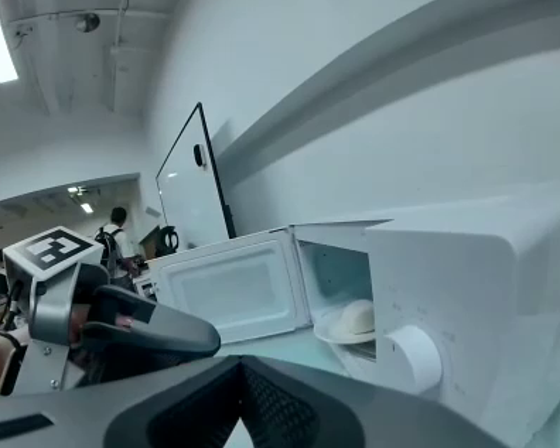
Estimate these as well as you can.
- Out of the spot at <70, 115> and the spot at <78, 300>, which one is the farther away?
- the spot at <70, 115>
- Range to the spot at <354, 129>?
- 80.1 centimetres
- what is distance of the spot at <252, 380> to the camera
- 8.0 centimetres
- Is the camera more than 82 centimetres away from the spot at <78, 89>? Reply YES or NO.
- YES
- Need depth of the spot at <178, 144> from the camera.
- 128.9 centimetres
